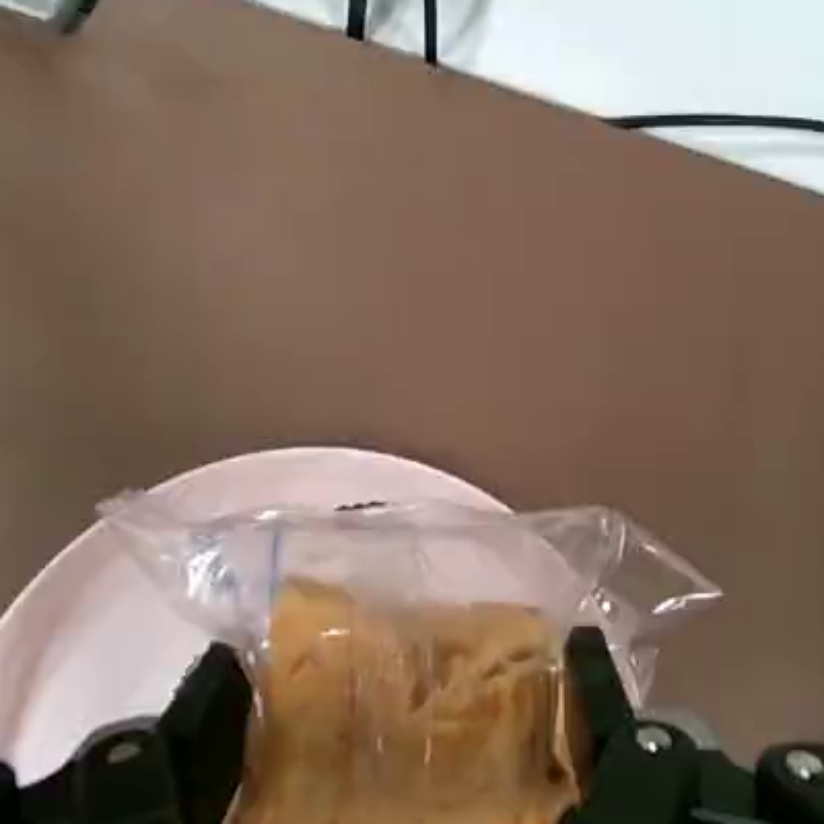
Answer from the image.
Locate a white plate and estimate the distance from the camera (m).

[87, 598], 0.218 metres

